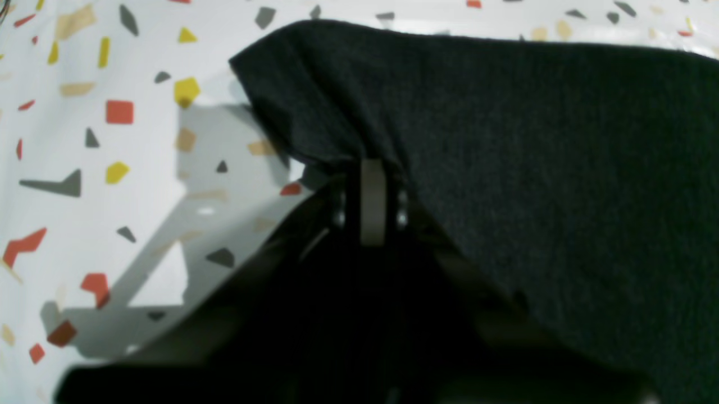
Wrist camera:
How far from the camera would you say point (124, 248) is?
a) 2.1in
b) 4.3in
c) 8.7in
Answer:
b
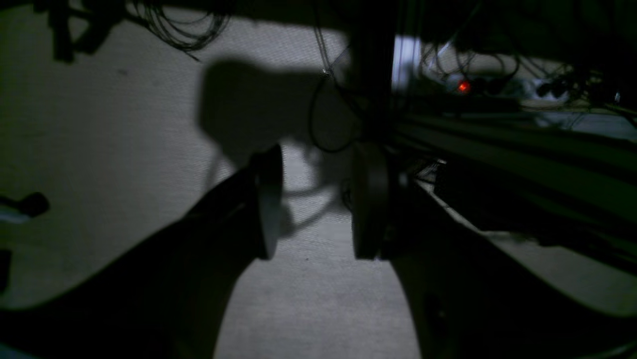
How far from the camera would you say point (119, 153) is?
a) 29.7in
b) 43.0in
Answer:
a
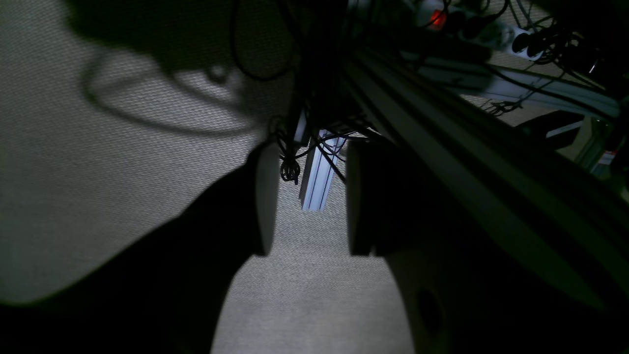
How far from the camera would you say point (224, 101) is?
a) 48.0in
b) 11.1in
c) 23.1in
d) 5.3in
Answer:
c
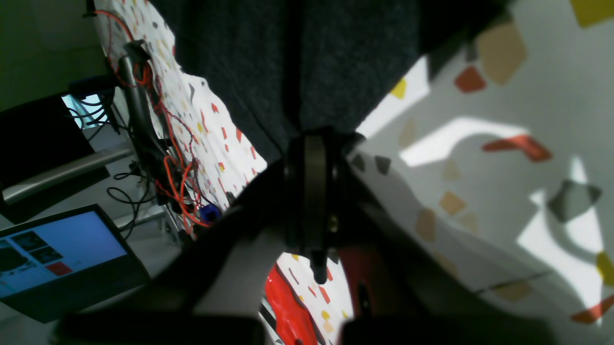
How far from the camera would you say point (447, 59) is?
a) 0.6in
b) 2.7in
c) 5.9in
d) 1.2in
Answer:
b
